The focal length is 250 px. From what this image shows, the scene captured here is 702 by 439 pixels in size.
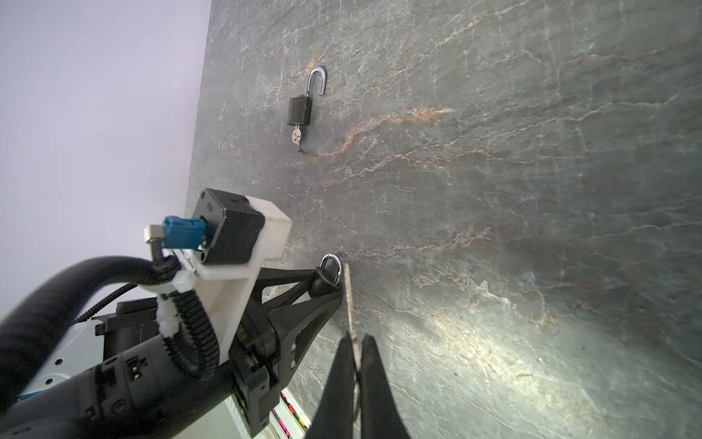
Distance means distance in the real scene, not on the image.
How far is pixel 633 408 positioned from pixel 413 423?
12.6 centimetres

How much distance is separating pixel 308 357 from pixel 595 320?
0.242 m

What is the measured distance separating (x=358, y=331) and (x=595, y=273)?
0.556 feet

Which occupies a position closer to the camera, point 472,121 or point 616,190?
point 616,190

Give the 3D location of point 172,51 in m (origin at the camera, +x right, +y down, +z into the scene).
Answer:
(-0.410, -0.336, 0.552)

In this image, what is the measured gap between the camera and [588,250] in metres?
0.125

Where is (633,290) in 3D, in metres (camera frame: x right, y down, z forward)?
(0.130, 0.035, 0.115)

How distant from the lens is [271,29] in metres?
0.351

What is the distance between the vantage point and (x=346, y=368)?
2.96 inches

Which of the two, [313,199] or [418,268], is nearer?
[418,268]

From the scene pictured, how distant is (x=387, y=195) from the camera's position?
8.18 inches

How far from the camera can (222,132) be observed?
46.0 centimetres

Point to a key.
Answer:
(348, 300)

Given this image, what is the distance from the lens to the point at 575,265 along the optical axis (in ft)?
0.421

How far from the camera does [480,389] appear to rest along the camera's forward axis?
15.5 centimetres

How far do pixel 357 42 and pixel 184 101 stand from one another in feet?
1.792

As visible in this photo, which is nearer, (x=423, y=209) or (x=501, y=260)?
(x=501, y=260)

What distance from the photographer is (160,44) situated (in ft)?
1.757
